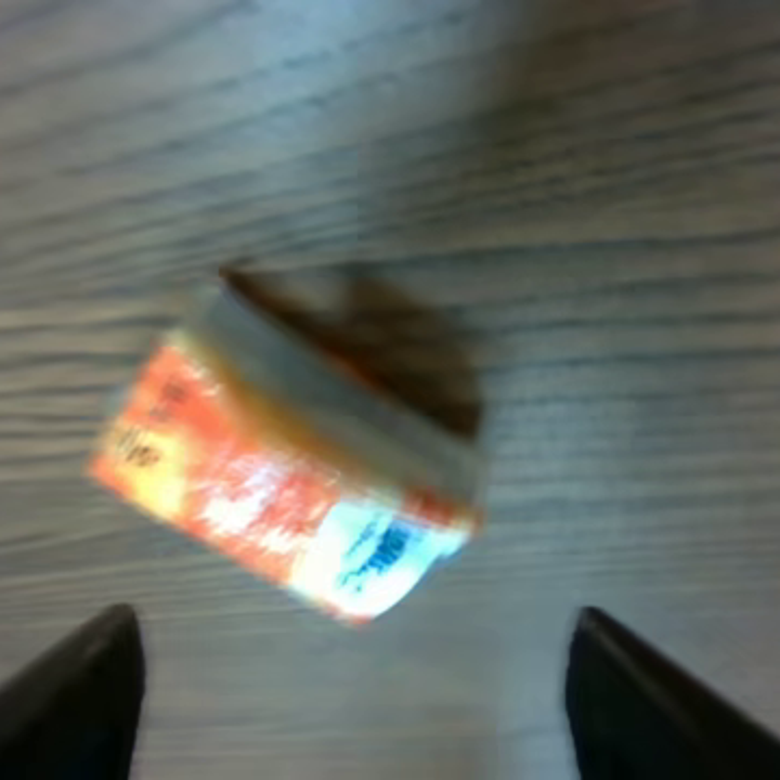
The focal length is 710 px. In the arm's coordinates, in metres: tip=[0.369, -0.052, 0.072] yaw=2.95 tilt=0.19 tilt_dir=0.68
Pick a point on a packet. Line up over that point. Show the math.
Packet: pixel (263, 453)
Where the gripper would land: (396, 356)
Error right in the image ≈ -0.023 m
Error up in the image ≈ -0.007 m
Image right, in the arm's axes = (cos(yaw), sin(yaw)) = (cos(2.95), sin(2.95)) = (-0.982, 0.190)
Image up, in the arm's axes = (-sin(yaw), cos(yaw)) = (-0.190, -0.982)
Move = error right × image right + error up × image up = -0.023 × (-0.982, 0.190) + (-0.007) × (-0.190, -0.982) = (0.024, 0.003) m
Goal = tip + move = (0.369, -0.052) + (0.024, 0.003) = (0.393, -0.049) m
Length of the move = √(0.024² + 0.003²) = 0.024 m
Lined up already (within 0.02 m)? 0.024 ≥ 0.02, so no
